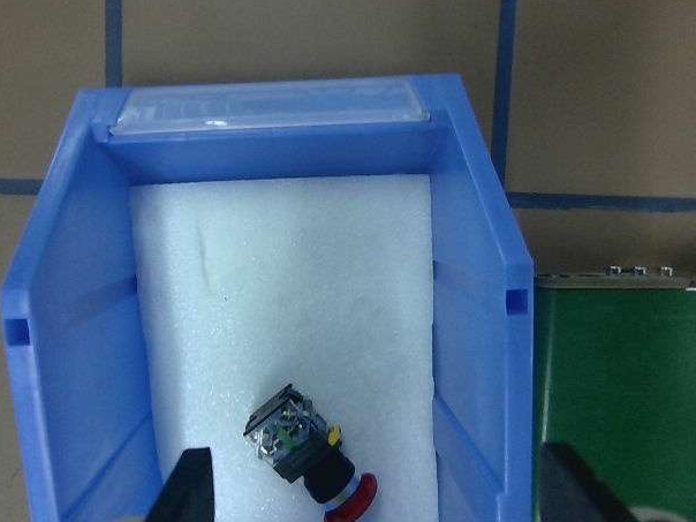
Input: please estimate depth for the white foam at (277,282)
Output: 310 millimetres
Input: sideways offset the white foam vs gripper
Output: Left by 45 millimetres
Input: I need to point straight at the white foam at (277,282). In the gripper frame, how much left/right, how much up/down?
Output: Left by 45 millimetres; up by 31 millimetres
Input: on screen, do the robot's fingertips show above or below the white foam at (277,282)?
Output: Below
